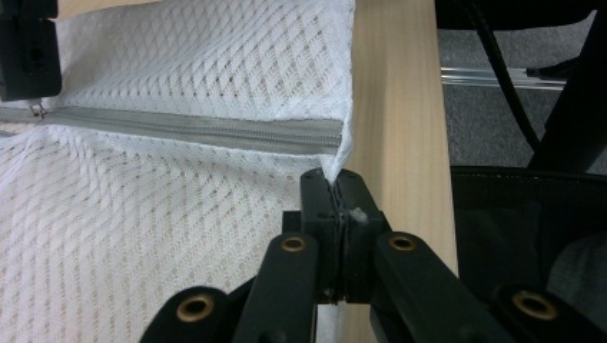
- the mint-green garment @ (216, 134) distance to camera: not visible
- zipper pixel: (199, 132)
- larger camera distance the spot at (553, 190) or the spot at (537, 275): the spot at (553, 190)
